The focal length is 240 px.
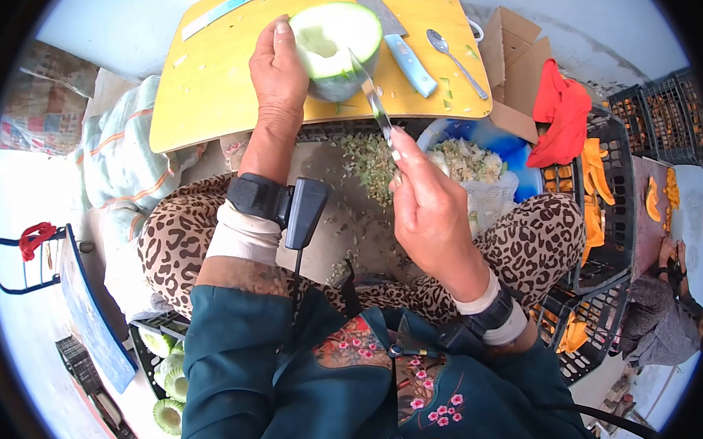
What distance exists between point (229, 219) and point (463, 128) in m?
0.541

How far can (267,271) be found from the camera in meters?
0.214

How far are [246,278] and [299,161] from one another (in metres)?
0.466

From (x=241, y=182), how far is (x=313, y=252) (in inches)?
17.35

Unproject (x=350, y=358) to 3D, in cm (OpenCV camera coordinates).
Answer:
(-0.1, 12.6, 19.4)

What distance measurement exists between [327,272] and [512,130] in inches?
22.26

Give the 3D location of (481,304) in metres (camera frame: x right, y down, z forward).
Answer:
(0.130, 0.085, 0.206)

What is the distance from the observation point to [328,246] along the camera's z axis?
0.625 meters

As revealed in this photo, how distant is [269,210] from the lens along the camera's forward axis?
0.213 meters

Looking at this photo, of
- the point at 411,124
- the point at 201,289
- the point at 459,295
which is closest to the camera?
the point at 201,289

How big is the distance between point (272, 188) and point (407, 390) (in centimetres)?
21.5

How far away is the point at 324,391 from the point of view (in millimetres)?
157

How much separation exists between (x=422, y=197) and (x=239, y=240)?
0.517 feet

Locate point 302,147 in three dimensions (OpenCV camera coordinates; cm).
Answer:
(-12.8, -19.1, 61.1)

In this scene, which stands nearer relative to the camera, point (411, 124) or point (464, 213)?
point (464, 213)

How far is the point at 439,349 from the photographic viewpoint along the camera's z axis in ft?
0.701

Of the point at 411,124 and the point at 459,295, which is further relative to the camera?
the point at 411,124

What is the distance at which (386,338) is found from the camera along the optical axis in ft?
0.720

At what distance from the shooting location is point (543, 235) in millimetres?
225

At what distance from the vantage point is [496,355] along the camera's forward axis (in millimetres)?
211

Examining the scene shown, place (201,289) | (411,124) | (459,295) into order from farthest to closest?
1. (411,124)
2. (459,295)
3. (201,289)

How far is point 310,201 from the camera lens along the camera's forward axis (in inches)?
8.73
